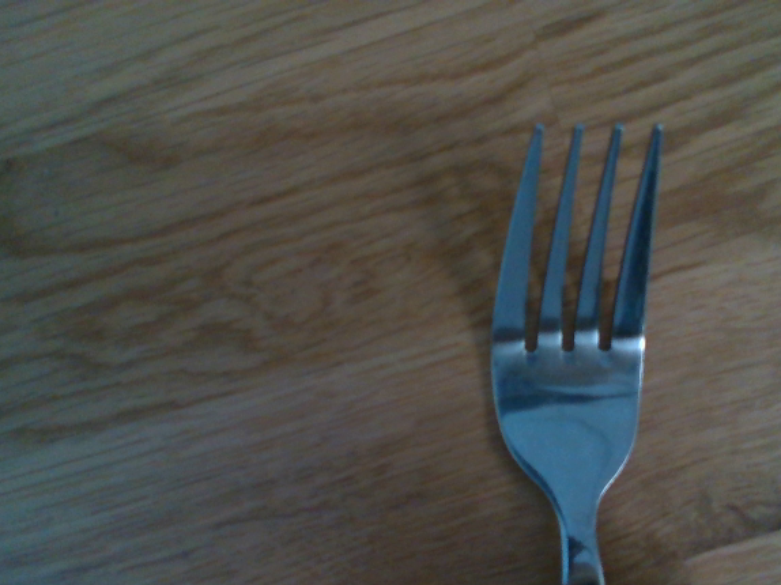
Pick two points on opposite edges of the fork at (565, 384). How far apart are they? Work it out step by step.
Physical size ≈ 2.7 cm
Edge pixels: (491, 379), (641, 391)
Size in pixels = √((641 − 491)² + (391 − 379)²) = 150 px
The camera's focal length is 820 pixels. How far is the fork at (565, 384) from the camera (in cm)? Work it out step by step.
Depth = focal length × physical size / size in pixels = 820 × 2.7 / 150 = 14.8 cm
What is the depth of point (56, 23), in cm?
15.0
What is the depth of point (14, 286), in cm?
14.8
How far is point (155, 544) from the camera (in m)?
0.146
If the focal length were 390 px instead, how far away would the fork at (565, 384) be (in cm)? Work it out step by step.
Depth = focal length × physical size / size in pixels = 390 × 2.7 / 150 = 7.0 cm
